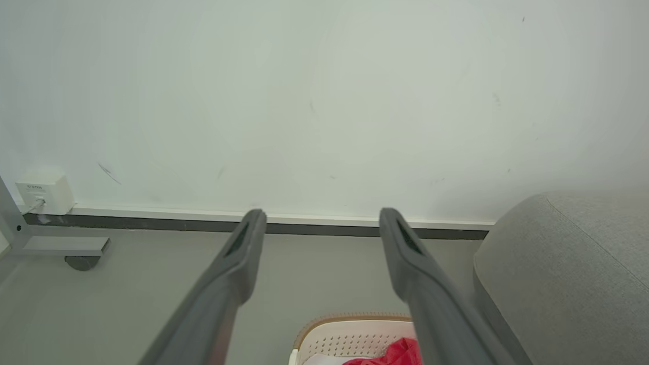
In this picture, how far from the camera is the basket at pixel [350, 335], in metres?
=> Approximately 0.477 m.
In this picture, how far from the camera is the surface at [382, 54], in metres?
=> Approximately 0.593 m.
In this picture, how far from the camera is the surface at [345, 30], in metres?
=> Approximately 0.562 m.
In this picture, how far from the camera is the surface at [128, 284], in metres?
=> Approximately 0.604 m.
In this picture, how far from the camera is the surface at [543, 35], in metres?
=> Approximately 0.606 m.
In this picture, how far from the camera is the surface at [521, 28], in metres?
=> Approximately 0.594 m.
